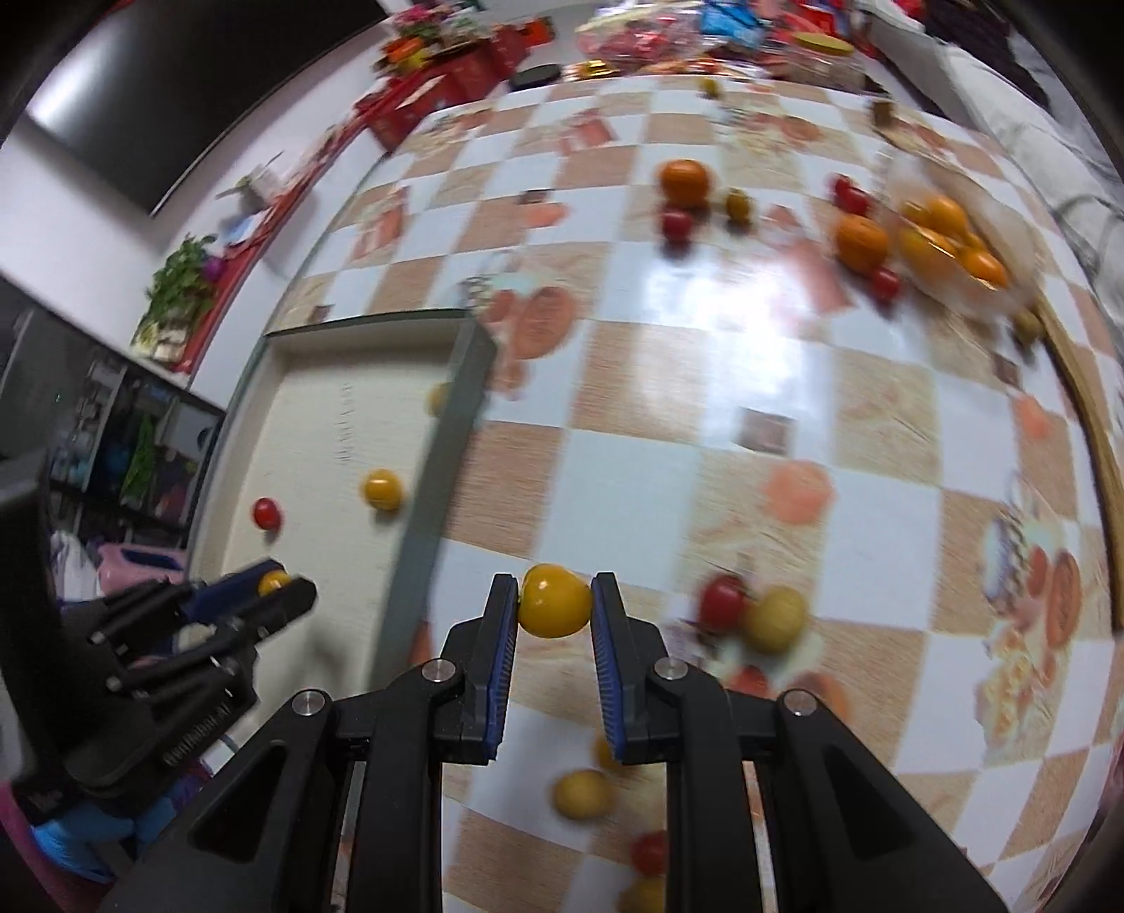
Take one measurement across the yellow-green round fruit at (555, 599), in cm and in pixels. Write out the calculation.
True size ≈ 2.1 cm
Edge pixels: (551, 638), (560, 566)
Apparent size = √((560 − 551)² + (638 − 566)²) = 73 px
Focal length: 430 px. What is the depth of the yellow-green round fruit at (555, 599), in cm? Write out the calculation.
Distance from the camera = focal length × true size ÷ apparent size = 430 × 2.1 ÷ 73 = 12.4 cm
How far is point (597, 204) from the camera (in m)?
0.257
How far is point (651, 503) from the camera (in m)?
0.186
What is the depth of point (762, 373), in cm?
18.6
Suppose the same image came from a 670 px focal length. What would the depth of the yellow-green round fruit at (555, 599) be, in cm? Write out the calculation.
Distance from the camera = focal length × true size ÷ apparent size = 670 × 2.1 ÷ 73 = 19.3 cm
